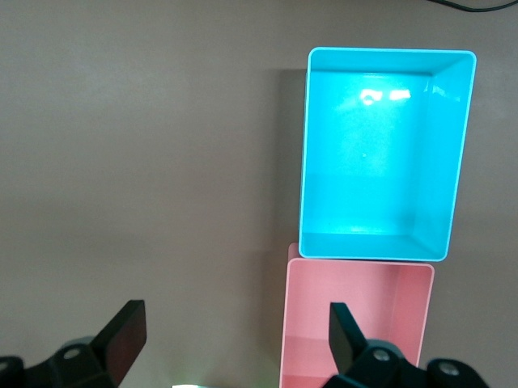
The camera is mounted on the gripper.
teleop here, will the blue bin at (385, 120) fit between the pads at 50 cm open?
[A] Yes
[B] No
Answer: A
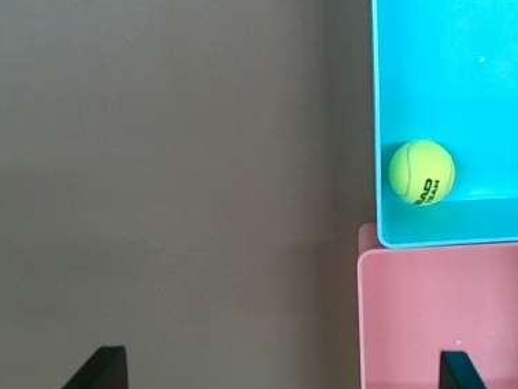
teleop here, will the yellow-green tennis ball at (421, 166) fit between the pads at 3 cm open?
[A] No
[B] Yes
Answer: A
